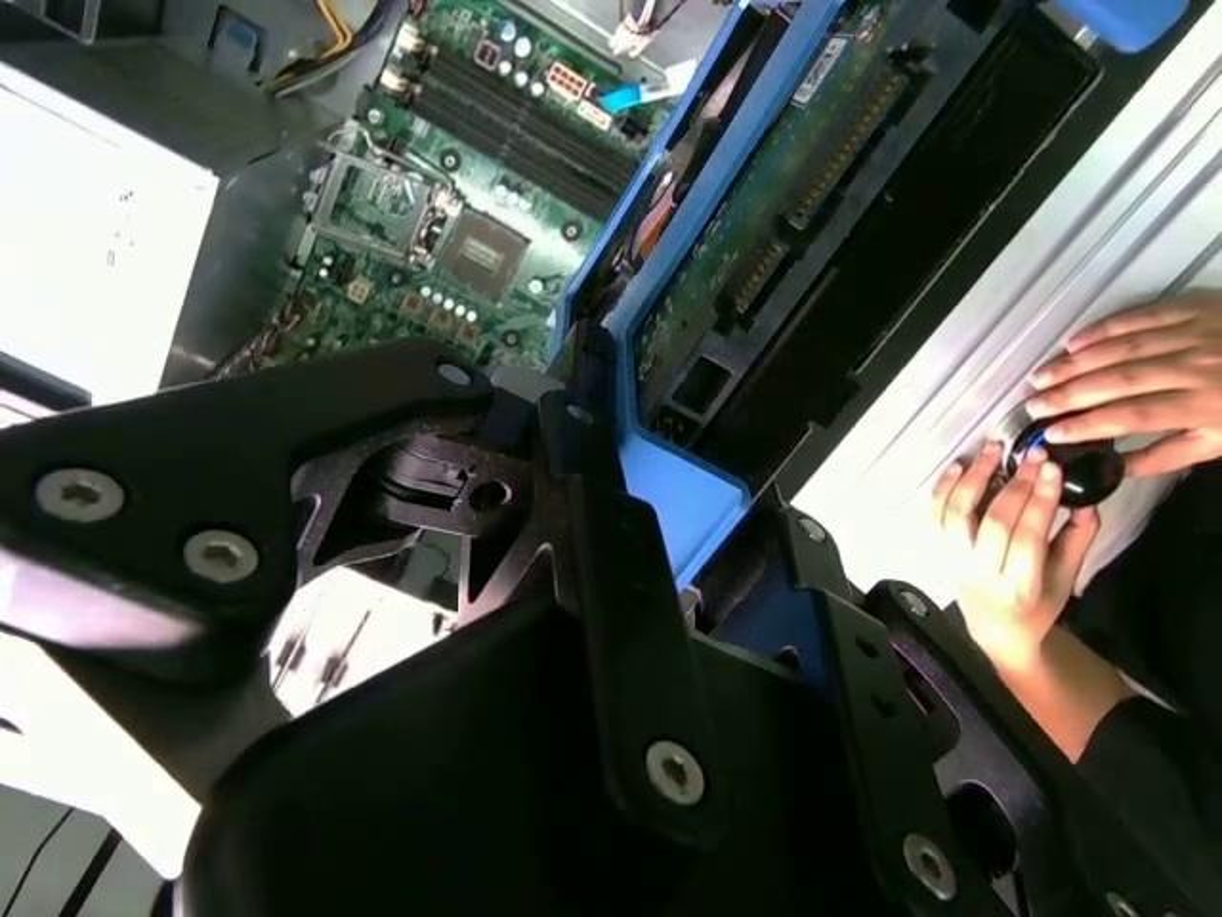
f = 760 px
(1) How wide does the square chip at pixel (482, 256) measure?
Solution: About 4.2 cm.
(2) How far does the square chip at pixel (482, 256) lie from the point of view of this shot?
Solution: About 43.1 cm.
